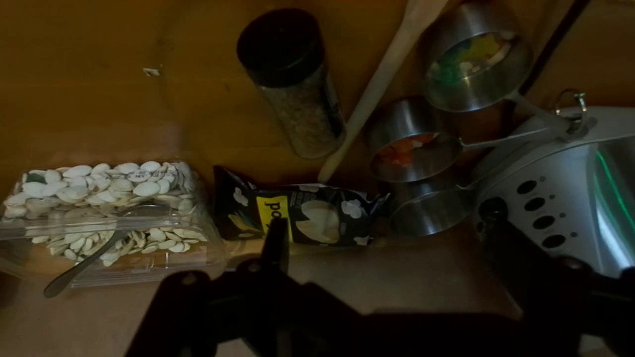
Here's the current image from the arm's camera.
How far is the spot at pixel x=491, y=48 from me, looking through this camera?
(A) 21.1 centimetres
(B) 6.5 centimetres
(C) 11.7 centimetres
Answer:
A
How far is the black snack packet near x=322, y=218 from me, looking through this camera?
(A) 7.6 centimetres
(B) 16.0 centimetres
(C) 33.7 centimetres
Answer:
C
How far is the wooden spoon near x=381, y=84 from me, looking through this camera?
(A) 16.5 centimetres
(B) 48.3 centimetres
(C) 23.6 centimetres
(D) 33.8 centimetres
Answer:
C
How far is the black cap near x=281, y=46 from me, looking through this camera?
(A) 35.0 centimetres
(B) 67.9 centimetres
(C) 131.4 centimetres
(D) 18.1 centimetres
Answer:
D
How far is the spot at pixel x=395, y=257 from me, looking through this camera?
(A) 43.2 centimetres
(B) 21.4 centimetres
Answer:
A
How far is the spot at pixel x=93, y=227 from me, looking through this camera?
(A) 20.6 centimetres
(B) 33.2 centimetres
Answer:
B
